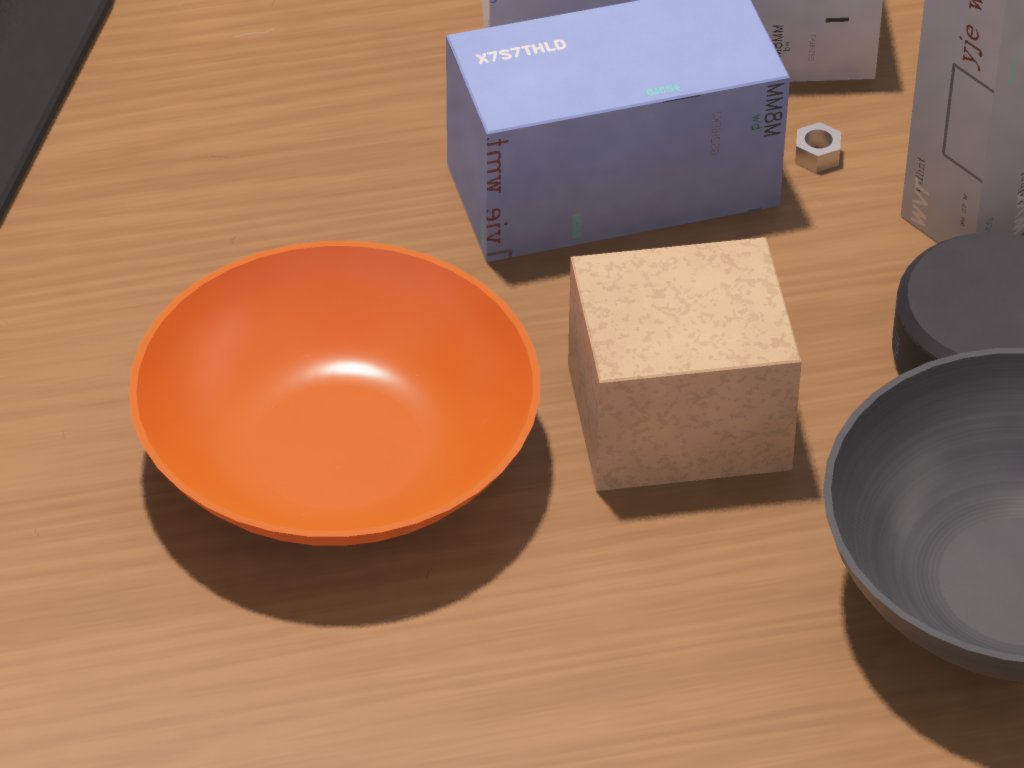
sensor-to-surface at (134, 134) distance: 167 cm.
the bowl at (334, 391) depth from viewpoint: 155 cm.
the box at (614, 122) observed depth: 157 cm.
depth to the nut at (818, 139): 166 cm.
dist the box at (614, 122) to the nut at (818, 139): 13 cm.
